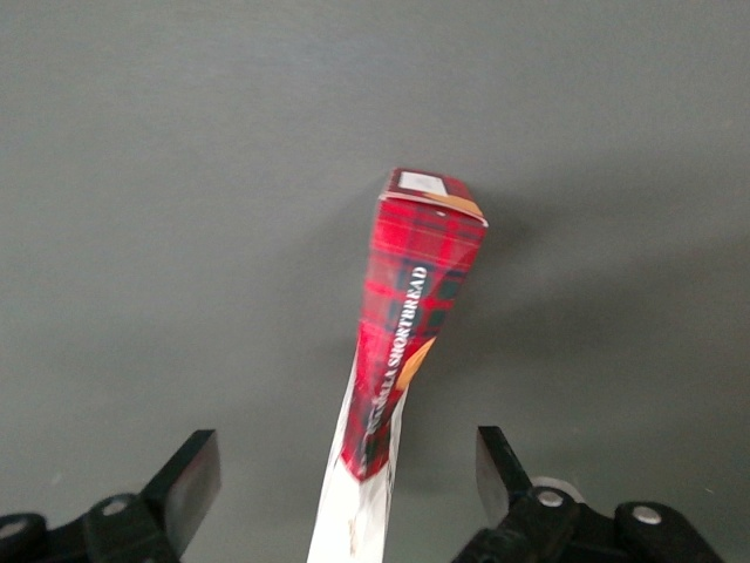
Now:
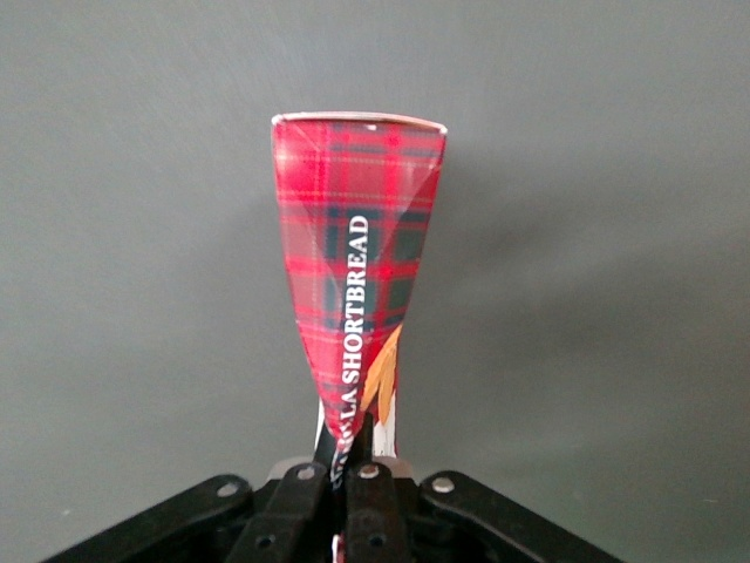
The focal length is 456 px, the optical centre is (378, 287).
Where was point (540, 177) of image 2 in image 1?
[555, 149]
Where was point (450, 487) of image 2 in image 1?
on the gripper
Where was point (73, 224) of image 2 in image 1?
[68, 180]
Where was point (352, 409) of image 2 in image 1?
moved
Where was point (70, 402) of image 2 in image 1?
[62, 365]
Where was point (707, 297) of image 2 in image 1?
[720, 282]
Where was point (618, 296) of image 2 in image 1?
[628, 277]
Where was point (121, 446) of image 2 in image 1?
[113, 412]
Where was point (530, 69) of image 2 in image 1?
[550, 33]
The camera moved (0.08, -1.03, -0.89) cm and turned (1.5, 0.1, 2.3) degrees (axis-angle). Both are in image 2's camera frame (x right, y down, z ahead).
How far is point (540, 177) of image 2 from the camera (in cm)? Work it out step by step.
Same point in image 1: (555, 149)
Lens distortion: small
With the camera's turn undone = (555, 149) rotated by (-1.5, -0.1, -2.3) degrees = (547, 155)
Parallax in y = 155 - 177 = -22 px
Pixels from centre = 155 - 287 = -132 px
Depth = (focal length * move down - pixels from centre * move ahead) / parallax = (456 * (-1.03) - (-132) * (-0.89)) / (-22) = (-469.68 - 117.48) / (-22) = -587.16 / (-22) = 26.7 cm
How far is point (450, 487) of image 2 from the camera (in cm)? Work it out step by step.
Same point in image 1: it moves with the camera, so can't triangulate
Estimated depth: about 10.6 cm
